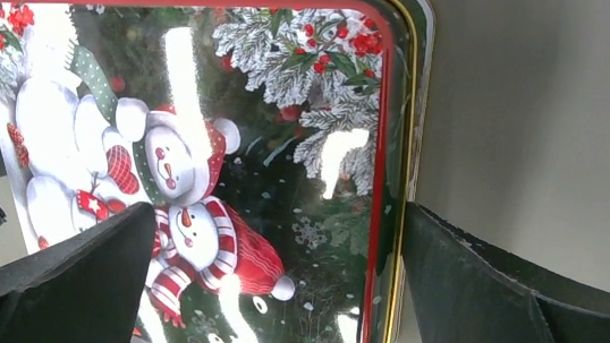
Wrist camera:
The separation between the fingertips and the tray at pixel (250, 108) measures 4 cm.
